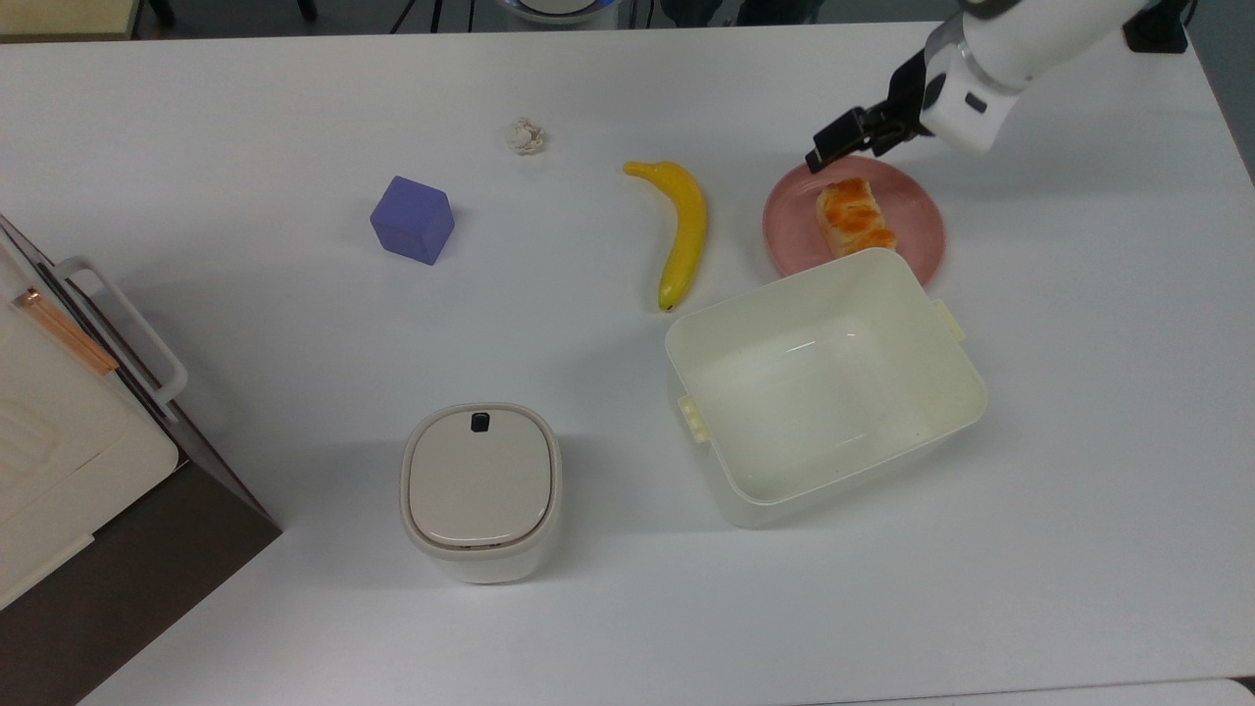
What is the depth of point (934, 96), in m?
0.734
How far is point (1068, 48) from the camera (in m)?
0.679
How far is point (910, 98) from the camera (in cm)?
79.3
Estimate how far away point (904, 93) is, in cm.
79.7
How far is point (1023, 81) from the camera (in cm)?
72.4
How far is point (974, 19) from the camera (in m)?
0.714
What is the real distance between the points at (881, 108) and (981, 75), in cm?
11.1
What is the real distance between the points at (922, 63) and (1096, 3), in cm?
16.4
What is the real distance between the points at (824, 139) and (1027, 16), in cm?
21.9
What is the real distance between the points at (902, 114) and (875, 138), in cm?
4.6
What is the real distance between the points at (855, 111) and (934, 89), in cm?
9.0
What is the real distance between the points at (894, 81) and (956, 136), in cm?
10.7
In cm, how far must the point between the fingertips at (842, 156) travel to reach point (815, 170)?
5.0
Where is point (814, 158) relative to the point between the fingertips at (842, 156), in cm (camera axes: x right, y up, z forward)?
-3.9, -1.1, -4.2
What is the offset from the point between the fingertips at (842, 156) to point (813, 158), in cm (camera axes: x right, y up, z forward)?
-4.0, -1.1, -4.2
